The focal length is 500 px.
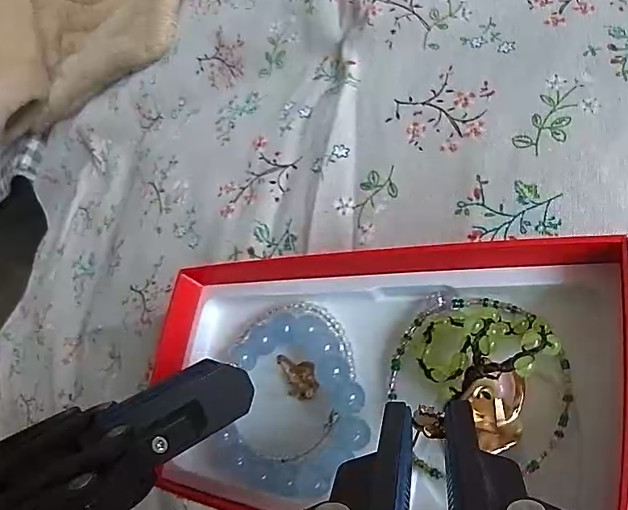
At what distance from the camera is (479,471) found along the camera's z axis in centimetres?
8.5

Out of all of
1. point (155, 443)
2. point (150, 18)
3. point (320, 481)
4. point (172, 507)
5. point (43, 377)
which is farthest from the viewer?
point (150, 18)

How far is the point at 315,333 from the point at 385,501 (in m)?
0.10

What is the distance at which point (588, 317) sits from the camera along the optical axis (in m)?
0.13

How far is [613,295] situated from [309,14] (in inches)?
11.31

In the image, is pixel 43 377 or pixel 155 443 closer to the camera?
pixel 155 443

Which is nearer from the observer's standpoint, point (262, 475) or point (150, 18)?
point (262, 475)

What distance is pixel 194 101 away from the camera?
39.2cm

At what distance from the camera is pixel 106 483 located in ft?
0.37

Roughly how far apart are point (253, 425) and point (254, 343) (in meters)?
0.03

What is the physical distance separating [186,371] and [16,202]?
82.4 centimetres

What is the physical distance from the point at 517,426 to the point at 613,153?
128 millimetres

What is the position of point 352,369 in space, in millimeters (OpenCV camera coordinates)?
(13, 39, 168)

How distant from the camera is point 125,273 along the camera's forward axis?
13.66 inches

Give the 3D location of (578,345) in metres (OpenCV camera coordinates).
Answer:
(0.077, 0.026, 0.130)

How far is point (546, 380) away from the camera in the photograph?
0.435 ft

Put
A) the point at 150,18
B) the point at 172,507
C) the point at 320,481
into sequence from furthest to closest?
the point at 150,18 > the point at 172,507 > the point at 320,481

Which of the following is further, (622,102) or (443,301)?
(622,102)

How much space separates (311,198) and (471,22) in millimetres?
134

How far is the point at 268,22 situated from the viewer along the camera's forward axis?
35.1 centimetres

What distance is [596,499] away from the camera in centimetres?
10.7

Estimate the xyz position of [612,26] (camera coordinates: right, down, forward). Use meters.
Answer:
(0.141, -0.120, 0.198)

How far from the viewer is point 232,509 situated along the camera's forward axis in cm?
16.0
